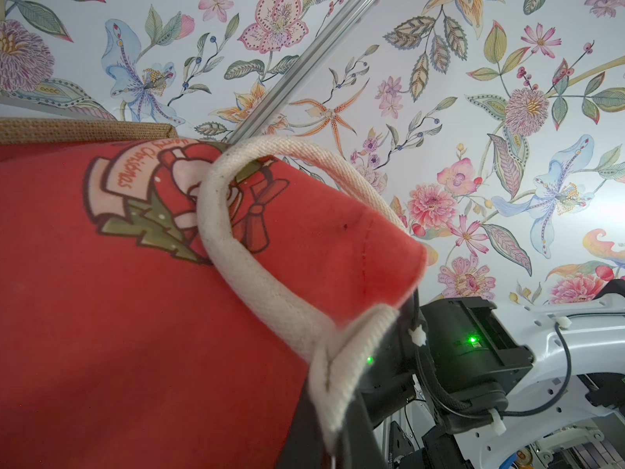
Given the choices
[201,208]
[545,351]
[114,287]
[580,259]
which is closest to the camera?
[114,287]

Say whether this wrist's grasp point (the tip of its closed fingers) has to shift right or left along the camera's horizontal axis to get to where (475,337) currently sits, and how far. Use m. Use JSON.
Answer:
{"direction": "right", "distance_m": 0.126}

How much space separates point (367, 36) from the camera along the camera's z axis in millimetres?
656

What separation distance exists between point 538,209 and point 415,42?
0.489 meters

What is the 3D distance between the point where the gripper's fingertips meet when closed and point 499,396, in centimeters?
16.4

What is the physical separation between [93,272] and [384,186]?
26.64 inches

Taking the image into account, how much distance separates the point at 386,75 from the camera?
65.7 cm

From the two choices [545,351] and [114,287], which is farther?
[545,351]

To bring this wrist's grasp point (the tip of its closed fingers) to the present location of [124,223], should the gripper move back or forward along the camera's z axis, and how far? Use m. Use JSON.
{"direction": "forward", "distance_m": 0.020}

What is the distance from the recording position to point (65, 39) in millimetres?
374

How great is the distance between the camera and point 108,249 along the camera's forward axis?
107 millimetres

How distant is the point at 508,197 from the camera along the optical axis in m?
0.614

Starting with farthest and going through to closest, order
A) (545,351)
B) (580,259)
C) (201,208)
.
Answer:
1. (580,259)
2. (545,351)
3. (201,208)

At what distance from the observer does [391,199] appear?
0.702 m

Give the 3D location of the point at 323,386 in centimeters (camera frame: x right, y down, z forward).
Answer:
(0.4, 4.2, 7.8)

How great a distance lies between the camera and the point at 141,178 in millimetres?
130

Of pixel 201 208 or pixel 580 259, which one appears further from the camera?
pixel 580 259

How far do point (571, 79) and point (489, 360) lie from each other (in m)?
0.702

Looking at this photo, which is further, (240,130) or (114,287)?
(240,130)

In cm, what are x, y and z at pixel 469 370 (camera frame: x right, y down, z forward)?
(11.7, 9.4, 18.8)

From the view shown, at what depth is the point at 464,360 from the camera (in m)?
0.194

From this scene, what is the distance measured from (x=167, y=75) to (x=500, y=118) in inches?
28.75

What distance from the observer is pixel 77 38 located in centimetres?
38.3

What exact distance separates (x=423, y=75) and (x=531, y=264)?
1.703 feet

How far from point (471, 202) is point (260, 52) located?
61.2 centimetres

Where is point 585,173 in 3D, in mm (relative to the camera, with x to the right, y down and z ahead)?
(631, -131, 556)

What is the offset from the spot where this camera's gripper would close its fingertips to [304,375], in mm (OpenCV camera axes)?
(-10, 3, 8)
